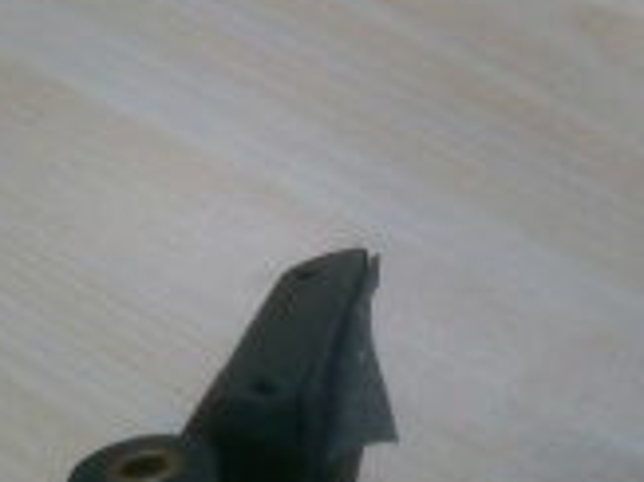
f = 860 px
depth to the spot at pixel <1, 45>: 207 mm
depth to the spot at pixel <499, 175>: 165 mm
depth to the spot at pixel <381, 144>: 174 mm
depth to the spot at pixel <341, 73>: 184 mm
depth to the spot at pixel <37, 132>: 193 mm
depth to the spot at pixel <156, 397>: 160 mm
